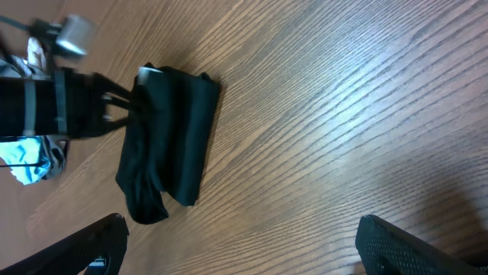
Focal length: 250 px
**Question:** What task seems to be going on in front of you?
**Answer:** A piece of dark fabric seems to be being handled, perhaps folded, by a gripper.

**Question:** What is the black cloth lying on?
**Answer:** The black cloth is lying on a brown wood-grain surface.

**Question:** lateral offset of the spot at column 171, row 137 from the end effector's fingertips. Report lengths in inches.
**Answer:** 4.3 inches left.

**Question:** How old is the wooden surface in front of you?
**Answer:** Can't tell from a photo.

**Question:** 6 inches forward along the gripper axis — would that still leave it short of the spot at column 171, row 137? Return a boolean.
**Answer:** True

